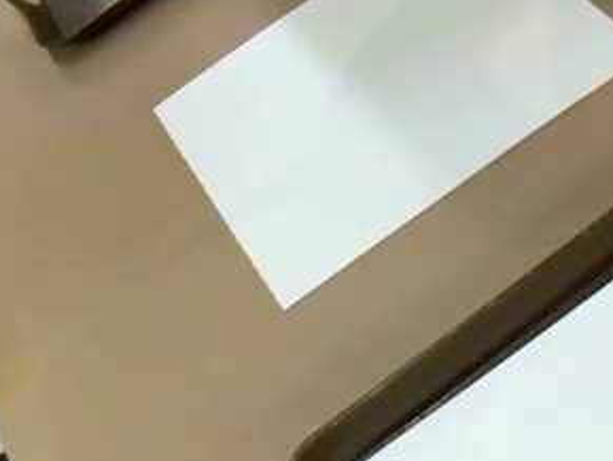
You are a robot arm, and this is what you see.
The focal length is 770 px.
**Question:** What's the z-distance of the point at [217, 45] from the camera?
**Answer:** 23.3 inches

**Question:** Work out which of the point at [351, 389] and the point at [45, 75] is closer to the camera.
**Answer:** the point at [351, 389]

**Question:** Depth estimate for the point at [177, 445], please.
**Answer:** 17.8 inches

**Question:** Find out if the point at [5, 292] is farther than 10 inches from the camera
Return a boolean.
**Answer:** true

